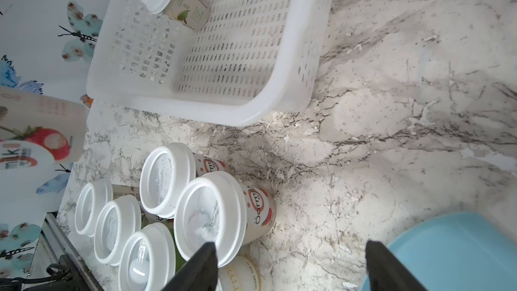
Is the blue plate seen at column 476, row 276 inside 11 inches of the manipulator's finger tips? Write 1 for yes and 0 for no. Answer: 1
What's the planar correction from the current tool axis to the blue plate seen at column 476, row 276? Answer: right: 4.8 inches, down: 2.1 inches
